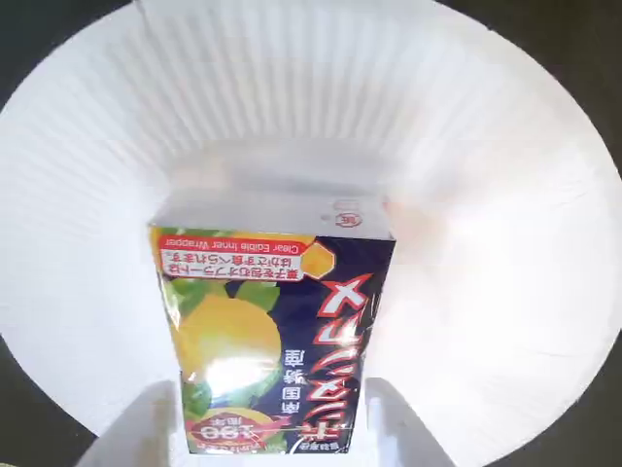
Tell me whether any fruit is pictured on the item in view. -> Yes, yellow citrus fruit is pictured on it.
Given the surface at <184, 25> and the surface at <500, 211>, return the one closer to the camera. -> The surface at <184, 25>
distance camera the ribbed dish located at <486, 195>
[cm] Don't use digits. -> Thirteen centimetres
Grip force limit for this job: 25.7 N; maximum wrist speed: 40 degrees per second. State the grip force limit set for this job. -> 25.7 N
How far is the surface at <490, 164> from me, looking through this camera (cm)? Don't use digits. -> Thirteen centimetres
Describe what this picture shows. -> A small, dark blue Japanese candy box with yellow fruit artwork appears upside down over a white ribbed paper plate, with blurry pale gripper tips at the bottom edge.
